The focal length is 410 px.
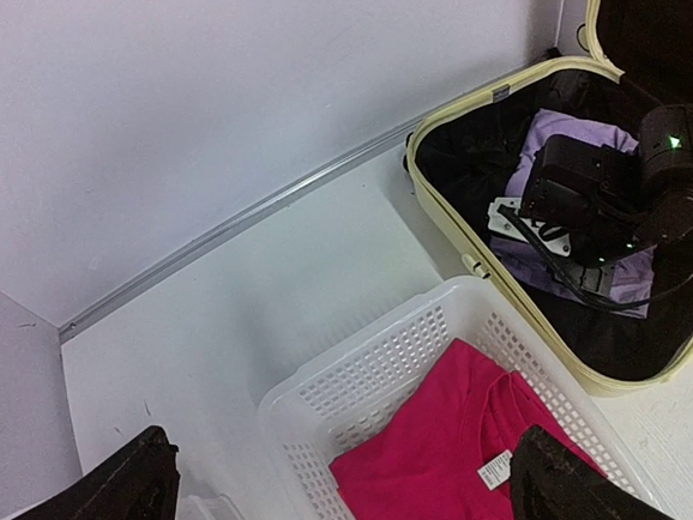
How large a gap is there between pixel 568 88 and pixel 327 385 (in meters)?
0.566

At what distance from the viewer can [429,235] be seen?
0.545 metres

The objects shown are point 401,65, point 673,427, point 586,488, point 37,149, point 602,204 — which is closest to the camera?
point 586,488

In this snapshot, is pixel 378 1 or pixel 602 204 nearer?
pixel 602 204

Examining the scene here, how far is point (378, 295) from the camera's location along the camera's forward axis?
51.7 centimetres

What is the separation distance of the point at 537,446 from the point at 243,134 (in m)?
0.560

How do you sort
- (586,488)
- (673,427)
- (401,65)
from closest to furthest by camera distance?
(586,488) → (673,427) → (401,65)

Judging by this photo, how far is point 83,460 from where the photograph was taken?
470mm

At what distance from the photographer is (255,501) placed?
411mm

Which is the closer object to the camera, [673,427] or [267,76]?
[673,427]

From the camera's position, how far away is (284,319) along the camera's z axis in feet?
1.731

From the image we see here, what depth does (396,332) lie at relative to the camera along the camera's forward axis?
0.388m

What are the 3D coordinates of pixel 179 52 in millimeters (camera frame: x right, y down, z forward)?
(-202, -248, 421)

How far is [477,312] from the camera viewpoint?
0.398 metres

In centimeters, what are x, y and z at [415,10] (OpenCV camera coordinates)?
(10.4, -37.5, 53.2)

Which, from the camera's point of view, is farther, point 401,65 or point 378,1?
point 401,65

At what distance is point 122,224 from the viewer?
1.822 feet

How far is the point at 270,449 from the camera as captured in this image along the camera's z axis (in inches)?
13.66

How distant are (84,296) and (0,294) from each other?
0.154 m

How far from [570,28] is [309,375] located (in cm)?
81.0

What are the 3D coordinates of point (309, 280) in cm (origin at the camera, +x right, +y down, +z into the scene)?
(-4.9, 2.8, 54.8)

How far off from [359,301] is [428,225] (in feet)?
0.467

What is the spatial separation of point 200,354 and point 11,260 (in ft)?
1.106
